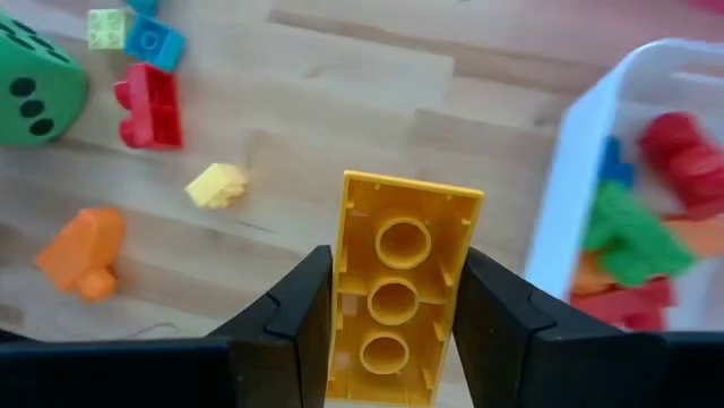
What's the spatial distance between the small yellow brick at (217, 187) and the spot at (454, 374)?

Roughly 0.233 m.

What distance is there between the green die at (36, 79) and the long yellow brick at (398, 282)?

Roughly 0.330 m.

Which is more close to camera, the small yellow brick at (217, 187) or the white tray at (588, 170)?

The white tray.

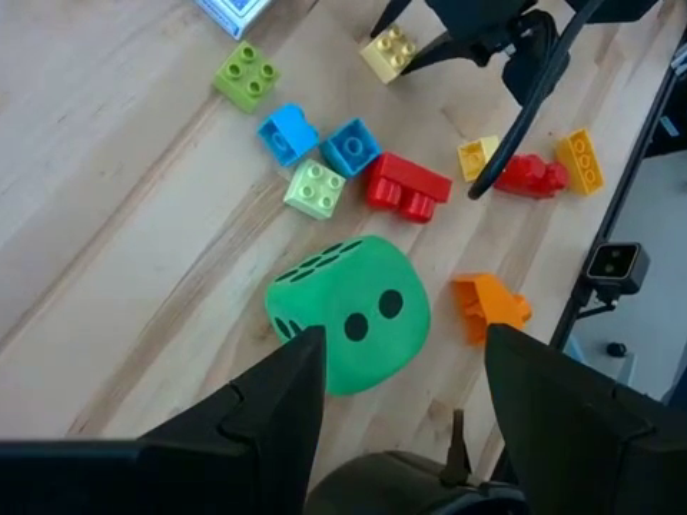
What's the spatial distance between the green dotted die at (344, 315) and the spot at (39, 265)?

Roughly 0.176 m.

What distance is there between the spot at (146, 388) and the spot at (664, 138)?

Roughly 0.863 m.

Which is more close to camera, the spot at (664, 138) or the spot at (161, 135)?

The spot at (161, 135).

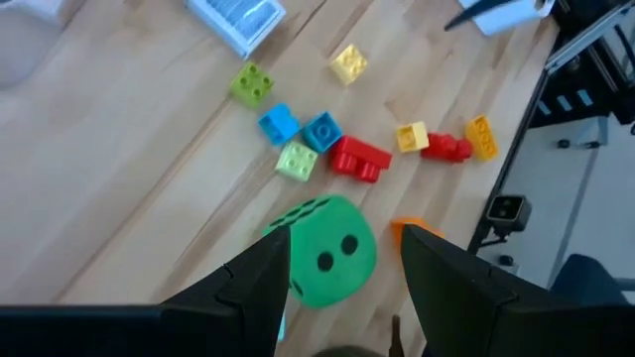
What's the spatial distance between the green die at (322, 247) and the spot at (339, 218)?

Roughly 0.029 m.

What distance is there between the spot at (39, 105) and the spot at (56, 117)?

Roughly 0.014 m.

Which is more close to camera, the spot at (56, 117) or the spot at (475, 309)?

The spot at (475, 309).

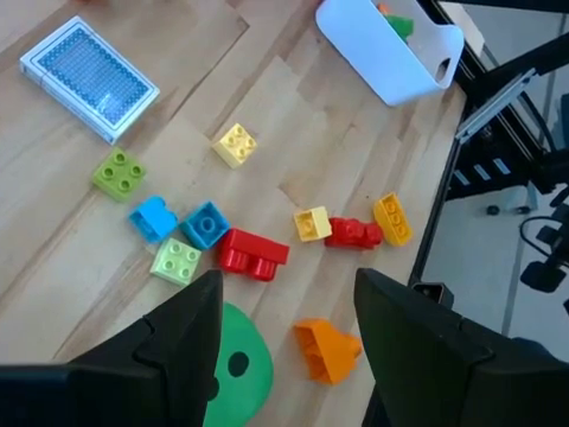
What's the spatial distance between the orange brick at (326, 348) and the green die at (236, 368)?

Roughly 0.136 m.

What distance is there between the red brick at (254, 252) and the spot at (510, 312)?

Roughly 2.343 m.

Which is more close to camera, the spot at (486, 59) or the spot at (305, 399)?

The spot at (305, 399).

